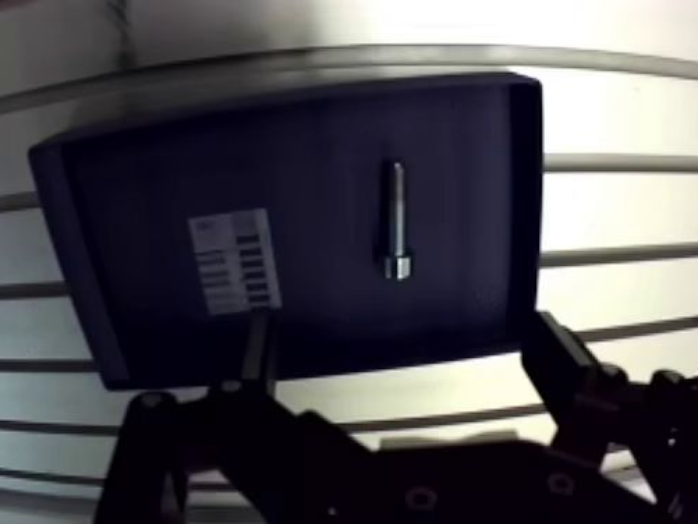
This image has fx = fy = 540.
true width of the white printed label: 36 mm
distance between the shallow dark tray @ (x=276, y=117) and the small steel bolt @ (x=393, y=220): 66 mm
